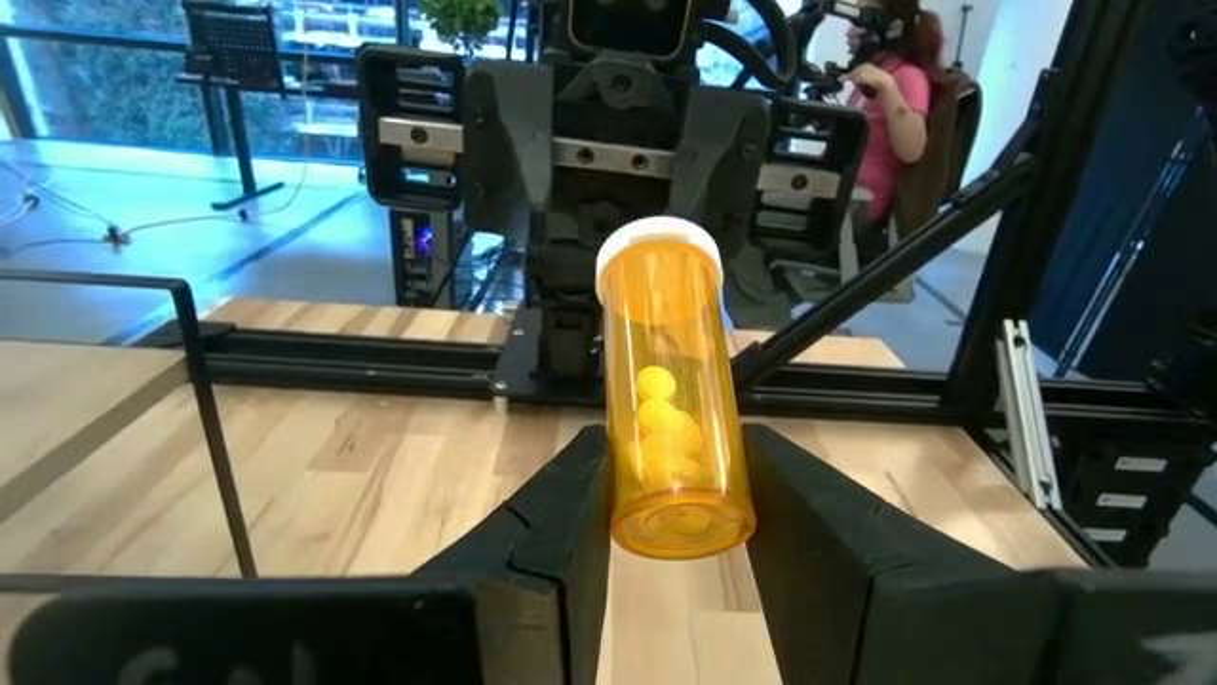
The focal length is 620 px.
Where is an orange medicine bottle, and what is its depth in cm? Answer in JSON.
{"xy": [681, 501], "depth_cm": 8.9}
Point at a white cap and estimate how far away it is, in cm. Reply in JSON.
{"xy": [653, 229], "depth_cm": 12.0}
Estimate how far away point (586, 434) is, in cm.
10.4
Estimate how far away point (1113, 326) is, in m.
2.36
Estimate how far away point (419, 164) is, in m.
0.23
